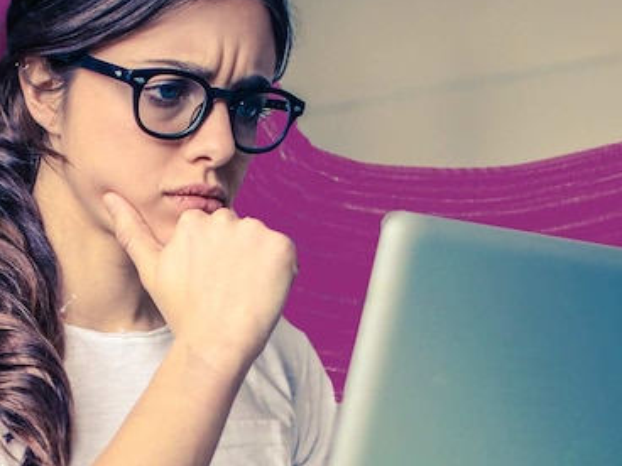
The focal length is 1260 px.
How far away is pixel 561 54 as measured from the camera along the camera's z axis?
210 cm

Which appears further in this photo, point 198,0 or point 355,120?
point 355,120

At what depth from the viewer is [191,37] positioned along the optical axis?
1.18 meters

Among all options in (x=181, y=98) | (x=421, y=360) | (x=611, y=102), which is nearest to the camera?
(x=421, y=360)

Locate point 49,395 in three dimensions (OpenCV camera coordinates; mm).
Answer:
(-241, 152, 1186)

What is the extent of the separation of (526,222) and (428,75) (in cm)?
34

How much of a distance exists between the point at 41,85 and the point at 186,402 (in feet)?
1.82

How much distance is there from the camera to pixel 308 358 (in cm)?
148

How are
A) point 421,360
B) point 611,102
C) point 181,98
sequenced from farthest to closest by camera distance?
point 611,102, point 181,98, point 421,360

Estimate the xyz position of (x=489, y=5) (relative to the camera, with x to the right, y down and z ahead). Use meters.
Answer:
(0.31, -0.39, 2.18)

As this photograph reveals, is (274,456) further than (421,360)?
Yes

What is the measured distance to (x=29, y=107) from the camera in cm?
130

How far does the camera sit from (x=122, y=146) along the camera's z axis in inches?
46.3

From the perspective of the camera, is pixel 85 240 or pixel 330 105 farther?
pixel 330 105

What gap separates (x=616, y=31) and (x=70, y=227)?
1123mm

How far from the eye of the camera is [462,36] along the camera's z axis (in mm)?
2194

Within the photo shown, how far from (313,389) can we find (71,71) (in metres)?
0.46

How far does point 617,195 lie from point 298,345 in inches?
29.1

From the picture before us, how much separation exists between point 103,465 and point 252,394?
0.55 meters

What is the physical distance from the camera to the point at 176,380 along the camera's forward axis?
32.9 inches

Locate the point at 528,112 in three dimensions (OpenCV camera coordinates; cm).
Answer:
(37, -20, 211)

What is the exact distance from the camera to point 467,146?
2151 mm

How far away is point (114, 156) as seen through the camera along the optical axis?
1.18 meters
